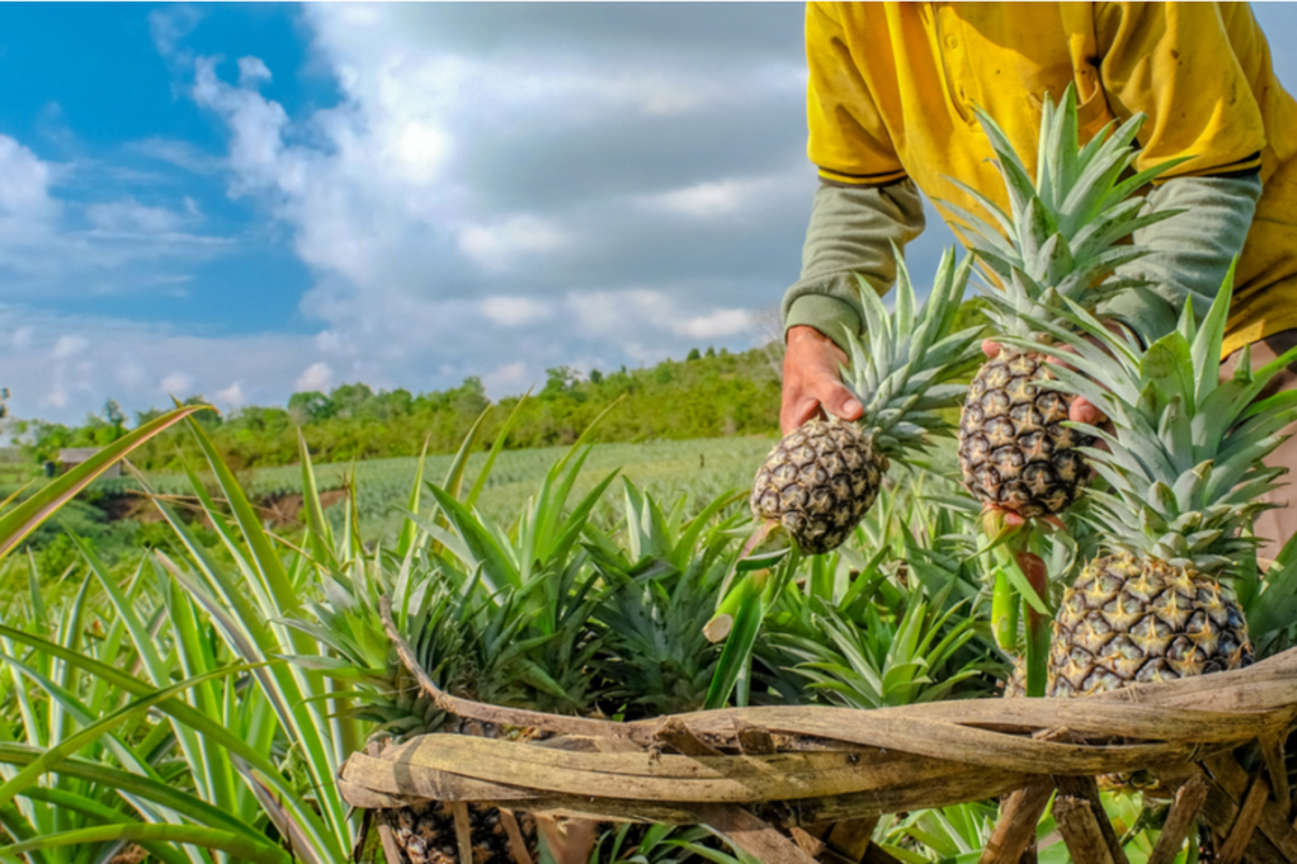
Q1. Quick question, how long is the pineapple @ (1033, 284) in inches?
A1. about 15 inches

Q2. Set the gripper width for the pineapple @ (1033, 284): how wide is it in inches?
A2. about 5 inches

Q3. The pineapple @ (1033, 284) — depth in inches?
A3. about 35 inches

